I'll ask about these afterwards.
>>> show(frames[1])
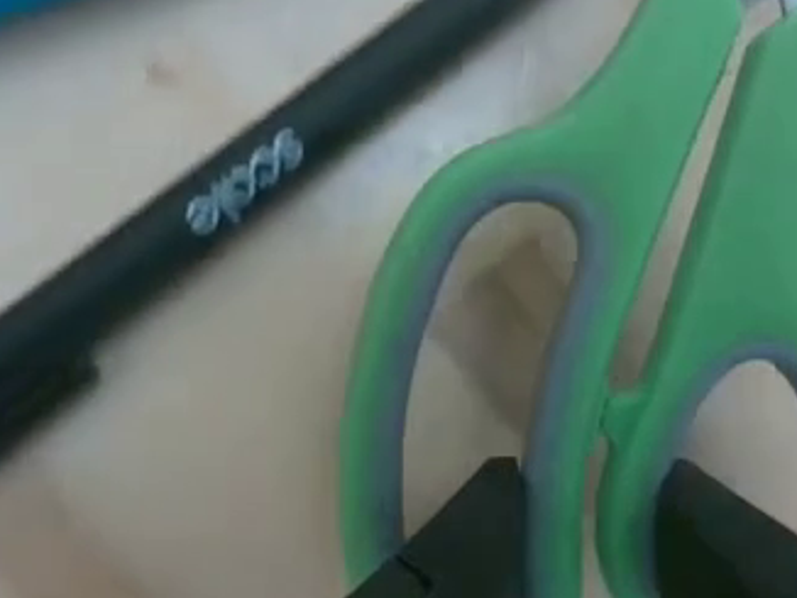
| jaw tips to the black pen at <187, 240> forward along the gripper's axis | 0.4 in |
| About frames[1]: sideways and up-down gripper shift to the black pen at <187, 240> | 2.1 in left; 1.3 in up |
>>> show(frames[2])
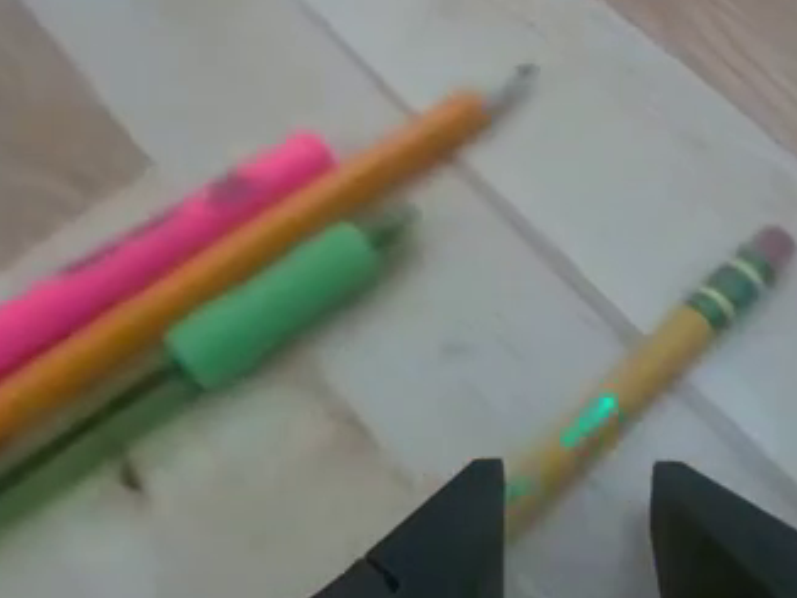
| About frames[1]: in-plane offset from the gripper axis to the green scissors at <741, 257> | 0.7 in right; 1.3 in up |
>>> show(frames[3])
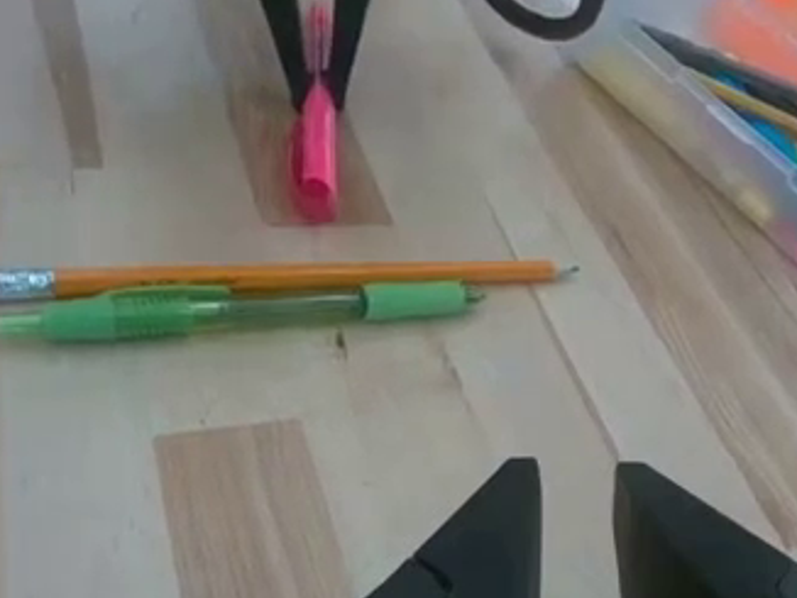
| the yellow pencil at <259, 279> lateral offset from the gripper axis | 3.3 in left |
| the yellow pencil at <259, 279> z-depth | 9.2 in |
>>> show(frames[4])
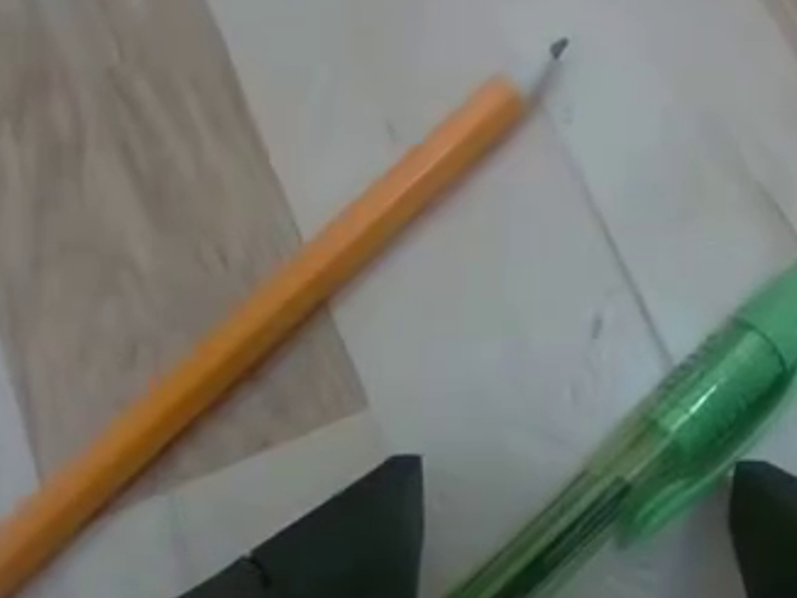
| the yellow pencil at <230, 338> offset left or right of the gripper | 1.9 in left |
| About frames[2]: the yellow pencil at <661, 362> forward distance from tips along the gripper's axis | 0.8 in |
